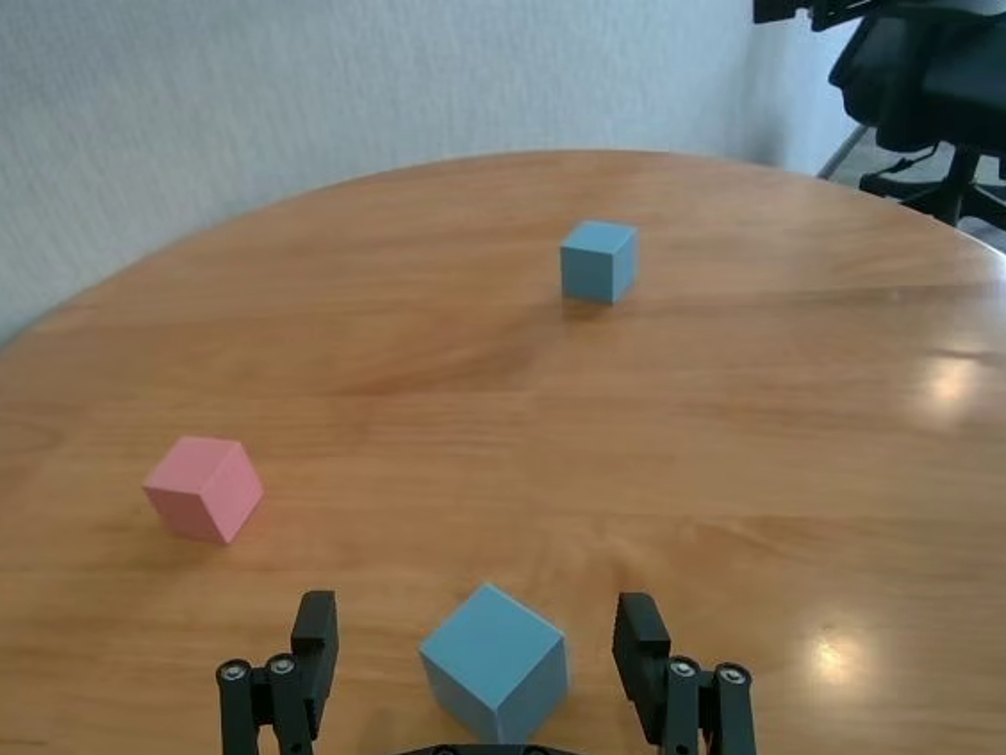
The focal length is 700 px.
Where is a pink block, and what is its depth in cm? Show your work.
Pixel: (204, 488)
Edge pixels: (173, 530), (239, 443)
Size in pixels = √((239 − 173)² + (530 − 443)²) = 109 px
Actual size ≈ 4.6 cm
Distance from the camera = focal length × actual size ÷ size in pixels = 700 × 4.6 ÷ 109 = 29.5 cm
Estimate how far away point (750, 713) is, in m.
0.13
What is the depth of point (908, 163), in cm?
140.2
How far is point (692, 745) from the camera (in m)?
0.12
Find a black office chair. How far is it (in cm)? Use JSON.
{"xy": [923, 91], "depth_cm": 131.8}
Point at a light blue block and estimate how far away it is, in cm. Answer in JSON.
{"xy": [493, 663], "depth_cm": 19.1}
